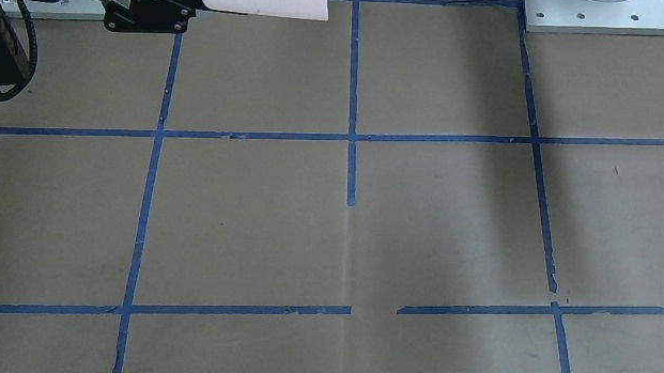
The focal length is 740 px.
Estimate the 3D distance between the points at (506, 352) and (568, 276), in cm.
12.5
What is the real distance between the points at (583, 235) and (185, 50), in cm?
59.3
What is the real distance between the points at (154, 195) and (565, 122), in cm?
53.6
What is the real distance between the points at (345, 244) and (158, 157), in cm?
26.7
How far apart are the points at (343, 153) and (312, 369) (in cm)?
28.2
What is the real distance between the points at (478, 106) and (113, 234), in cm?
48.9
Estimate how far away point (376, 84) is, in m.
1.010
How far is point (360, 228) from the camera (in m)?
0.903
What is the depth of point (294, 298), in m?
0.859
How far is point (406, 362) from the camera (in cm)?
82.5
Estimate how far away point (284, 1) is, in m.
0.492
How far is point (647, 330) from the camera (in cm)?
85.8
